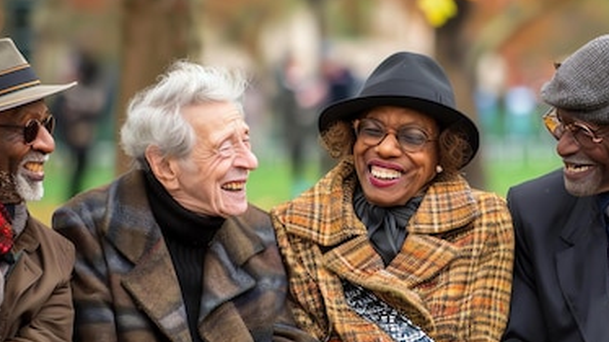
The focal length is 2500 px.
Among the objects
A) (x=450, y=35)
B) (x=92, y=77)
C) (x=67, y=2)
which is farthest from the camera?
(x=67, y=2)

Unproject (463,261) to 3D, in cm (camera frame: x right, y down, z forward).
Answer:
(54, 30, 843)

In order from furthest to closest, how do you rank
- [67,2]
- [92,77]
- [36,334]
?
[67,2] → [92,77] → [36,334]

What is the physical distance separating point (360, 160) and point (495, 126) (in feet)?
174

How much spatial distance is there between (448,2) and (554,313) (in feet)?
18.7

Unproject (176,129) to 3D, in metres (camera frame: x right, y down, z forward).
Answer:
(-0.42, -0.13, 8.14)

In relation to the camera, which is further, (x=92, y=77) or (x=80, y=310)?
(x=92, y=77)

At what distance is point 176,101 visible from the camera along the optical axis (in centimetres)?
824

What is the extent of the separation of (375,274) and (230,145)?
26.0 inches

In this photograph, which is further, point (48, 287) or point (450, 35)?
point (450, 35)

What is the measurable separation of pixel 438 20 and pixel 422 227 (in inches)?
187

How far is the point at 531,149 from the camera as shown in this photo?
59.5m

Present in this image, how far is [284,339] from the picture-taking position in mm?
8090

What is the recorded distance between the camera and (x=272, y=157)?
188 ft

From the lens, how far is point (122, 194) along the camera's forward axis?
8.15m

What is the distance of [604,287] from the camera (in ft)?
26.6

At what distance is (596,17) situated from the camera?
71.9 meters

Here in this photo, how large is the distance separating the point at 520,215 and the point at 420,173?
15.4 inches

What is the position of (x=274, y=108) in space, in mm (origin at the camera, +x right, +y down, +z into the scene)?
(-694, -1444, 57671)

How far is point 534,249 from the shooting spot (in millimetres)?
8374

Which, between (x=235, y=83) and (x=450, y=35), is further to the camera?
(x=450, y=35)

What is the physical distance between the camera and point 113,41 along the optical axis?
78315 mm

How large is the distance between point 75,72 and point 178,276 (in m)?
28.2
